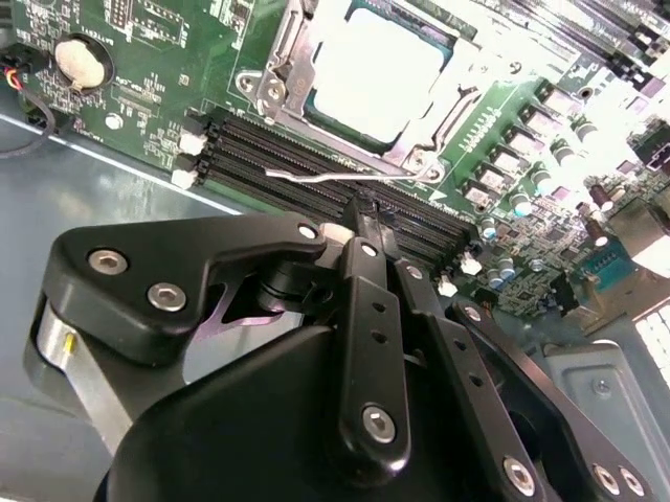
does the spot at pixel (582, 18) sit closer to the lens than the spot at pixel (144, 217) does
Yes
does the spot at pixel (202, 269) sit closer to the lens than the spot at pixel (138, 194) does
Yes
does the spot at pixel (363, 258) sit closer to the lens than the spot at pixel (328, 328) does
No
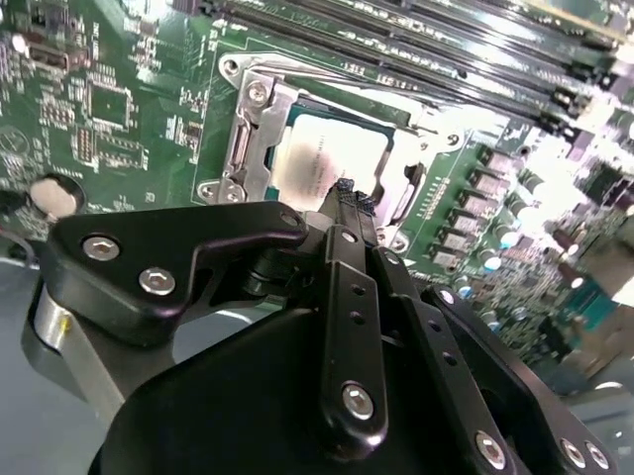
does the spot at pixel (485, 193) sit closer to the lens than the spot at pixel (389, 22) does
No
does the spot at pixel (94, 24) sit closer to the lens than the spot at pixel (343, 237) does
No
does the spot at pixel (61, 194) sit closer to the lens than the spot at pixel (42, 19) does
No
